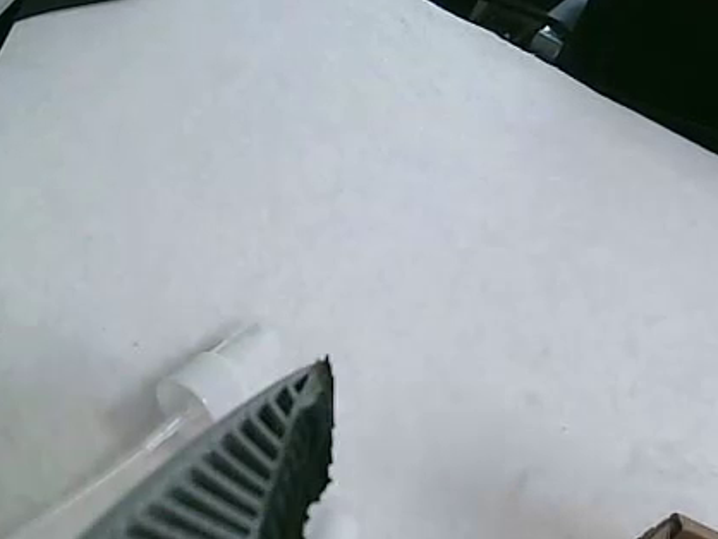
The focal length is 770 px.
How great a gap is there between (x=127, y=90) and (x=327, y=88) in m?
0.096

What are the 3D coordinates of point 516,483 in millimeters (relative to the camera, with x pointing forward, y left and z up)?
(270, -54, -73)

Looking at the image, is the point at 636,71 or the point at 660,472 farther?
the point at 636,71

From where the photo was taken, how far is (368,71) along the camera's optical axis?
1.325ft

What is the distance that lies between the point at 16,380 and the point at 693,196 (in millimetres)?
339

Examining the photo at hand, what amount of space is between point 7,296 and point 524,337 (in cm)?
19.0

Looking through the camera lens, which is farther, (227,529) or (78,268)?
(78,268)

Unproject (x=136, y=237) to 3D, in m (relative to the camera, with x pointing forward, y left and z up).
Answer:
(0.292, 0.082, 0.012)

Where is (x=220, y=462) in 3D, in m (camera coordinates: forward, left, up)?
(0.095, 0.016, -0.023)

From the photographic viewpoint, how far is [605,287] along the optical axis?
346 mm

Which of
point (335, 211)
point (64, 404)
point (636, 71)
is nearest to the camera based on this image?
point (64, 404)

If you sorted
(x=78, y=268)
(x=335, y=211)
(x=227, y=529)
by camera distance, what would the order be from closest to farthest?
(x=227, y=529), (x=78, y=268), (x=335, y=211)

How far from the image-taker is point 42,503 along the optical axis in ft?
0.739

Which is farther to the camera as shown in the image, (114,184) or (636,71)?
(636,71)

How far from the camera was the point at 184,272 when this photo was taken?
0.288 meters

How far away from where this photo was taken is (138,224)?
0.971 ft

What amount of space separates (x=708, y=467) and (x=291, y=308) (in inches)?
6.70

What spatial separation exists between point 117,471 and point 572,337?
183mm

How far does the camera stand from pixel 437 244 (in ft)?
1.096

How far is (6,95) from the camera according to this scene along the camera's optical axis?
1.049 ft

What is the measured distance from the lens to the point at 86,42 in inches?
13.98

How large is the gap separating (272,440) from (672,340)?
0.279m

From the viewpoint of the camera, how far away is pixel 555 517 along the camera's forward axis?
26.6cm
